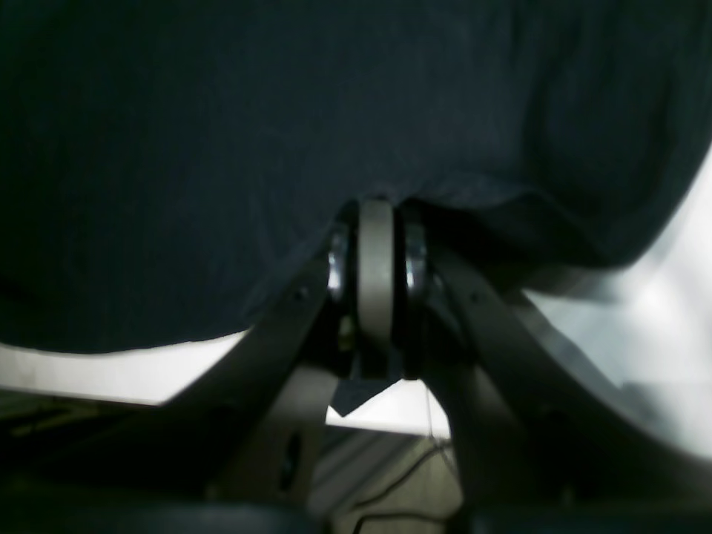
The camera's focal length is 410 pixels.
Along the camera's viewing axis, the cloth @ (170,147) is 277 mm out.
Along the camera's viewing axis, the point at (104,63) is 337 mm out.
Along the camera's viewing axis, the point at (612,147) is 141 mm out.
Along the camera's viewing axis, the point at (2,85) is 445 mm out.
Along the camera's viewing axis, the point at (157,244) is 286 mm out.
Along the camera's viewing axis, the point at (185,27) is 284 mm out.
